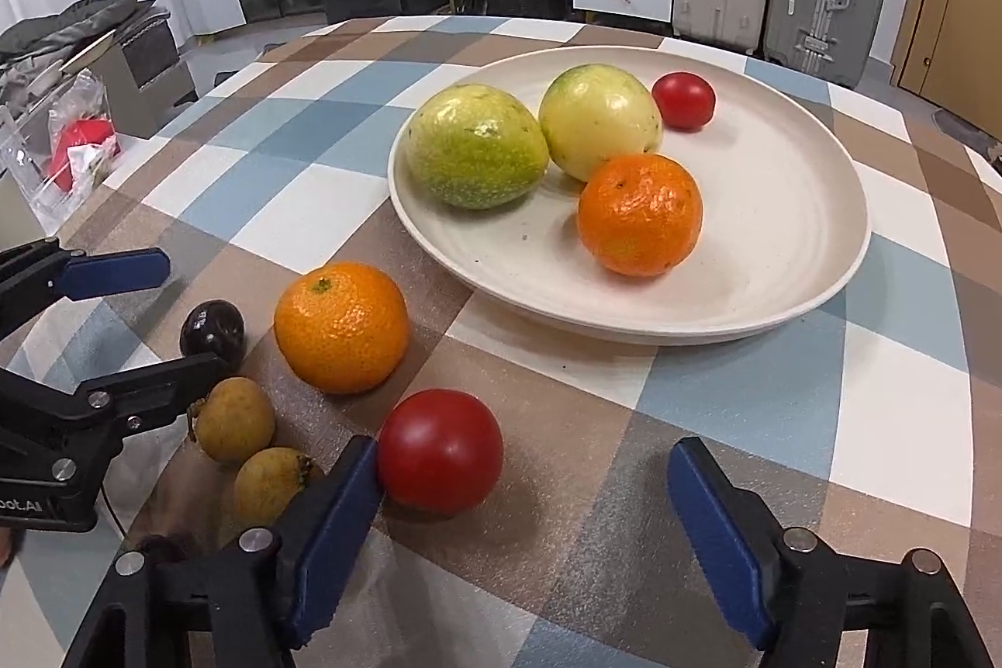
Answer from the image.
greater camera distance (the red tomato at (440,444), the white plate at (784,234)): white plate
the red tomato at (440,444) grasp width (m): 0.029
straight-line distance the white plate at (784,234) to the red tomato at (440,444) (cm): 15.3
